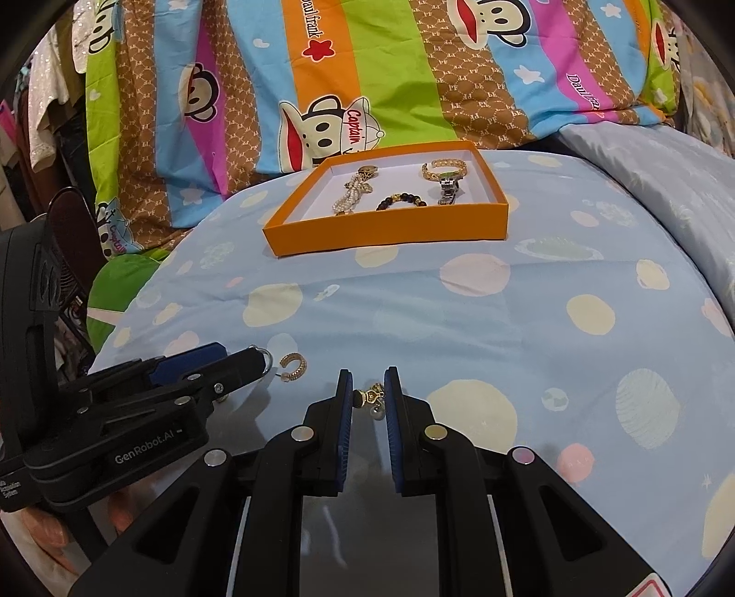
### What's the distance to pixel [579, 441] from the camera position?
9.3 cm

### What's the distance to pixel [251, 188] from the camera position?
46.9 cm

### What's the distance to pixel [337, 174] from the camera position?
38.0 cm

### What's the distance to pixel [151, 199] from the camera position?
49.0 cm

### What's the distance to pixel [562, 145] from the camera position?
35.0 cm

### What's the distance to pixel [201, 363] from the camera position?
15.8 cm

